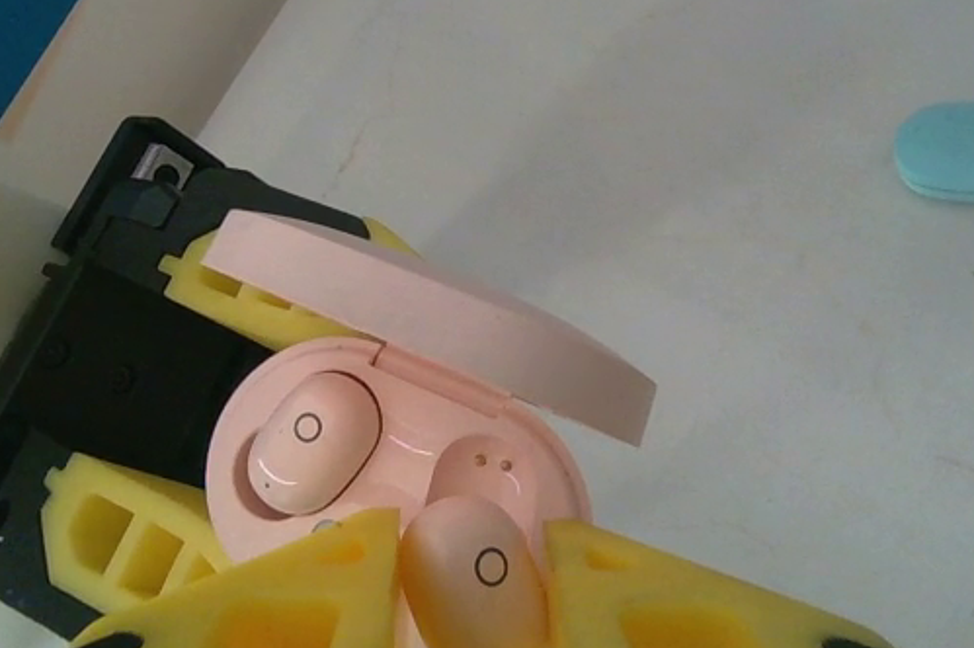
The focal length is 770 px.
quick q: the pink earbud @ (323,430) or the light blue oval case @ (973,153), which is smaller in real life? Format: JSON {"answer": "pink earbud"}
Should the pink earbud go down or up in the frame in order to reach the light blue oval case @ (973,153)? Format: JSON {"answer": "up"}
Pretend the robot grabs the light blue oval case @ (973,153) and brings it to the lid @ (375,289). Does the gripper carry it left or right in the frame? Format: JSON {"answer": "left"}
Would the pink earbud need to be nudged right or left to be horizontally centred in the image? Format: JSON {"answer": "right"}
Does the lid lie farther from the camera than the light blue oval case @ (973,153), or closer to it? Format: JSON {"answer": "closer"}
